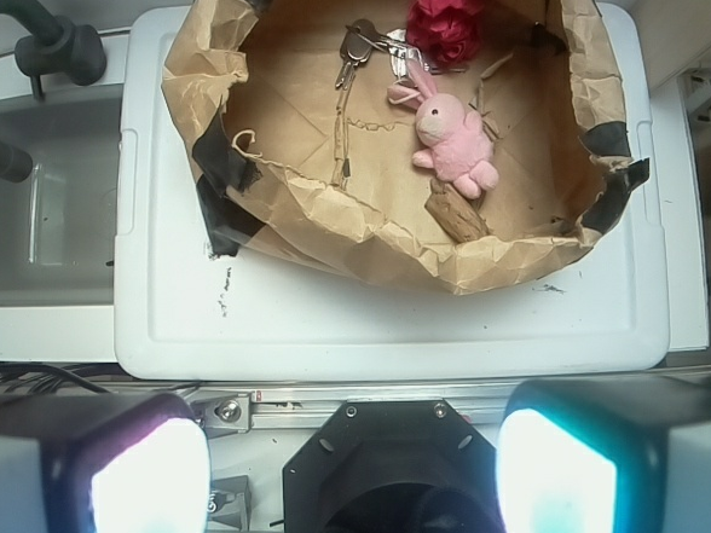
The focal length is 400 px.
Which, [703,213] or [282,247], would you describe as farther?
[703,213]

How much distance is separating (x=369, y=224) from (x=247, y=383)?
17.2cm

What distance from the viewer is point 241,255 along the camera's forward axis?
290mm

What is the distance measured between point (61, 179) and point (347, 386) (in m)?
0.287

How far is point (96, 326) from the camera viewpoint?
0.944 feet

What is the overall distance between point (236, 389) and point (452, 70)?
0.936 feet

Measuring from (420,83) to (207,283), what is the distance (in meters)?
0.208

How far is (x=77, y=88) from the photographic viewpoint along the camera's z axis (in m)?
0.308

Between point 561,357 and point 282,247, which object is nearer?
point 282,247

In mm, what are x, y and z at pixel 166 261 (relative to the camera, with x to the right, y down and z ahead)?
(-140, -4, 288)

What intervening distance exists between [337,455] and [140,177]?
24.7 cm

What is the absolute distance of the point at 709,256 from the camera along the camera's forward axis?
0.968 ft

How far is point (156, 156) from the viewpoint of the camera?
296mm

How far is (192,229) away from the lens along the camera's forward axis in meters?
0.291

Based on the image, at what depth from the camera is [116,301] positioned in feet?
0.930

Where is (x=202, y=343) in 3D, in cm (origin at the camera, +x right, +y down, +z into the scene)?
(-11.1, 5.6, 28.2)

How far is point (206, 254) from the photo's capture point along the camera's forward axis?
289 millimetres

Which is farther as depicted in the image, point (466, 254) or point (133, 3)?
point (133, 3)

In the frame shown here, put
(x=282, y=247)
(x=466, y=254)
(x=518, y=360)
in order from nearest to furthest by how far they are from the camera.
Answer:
(x=466, y=254), (x=282, y=247), (x=518, y=360)

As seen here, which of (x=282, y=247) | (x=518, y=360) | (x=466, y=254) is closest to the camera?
(x=466, y=254)

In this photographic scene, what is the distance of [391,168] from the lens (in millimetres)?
298

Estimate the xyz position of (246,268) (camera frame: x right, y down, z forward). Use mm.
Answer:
(-80, 2, 289)

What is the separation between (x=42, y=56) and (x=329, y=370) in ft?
1.050
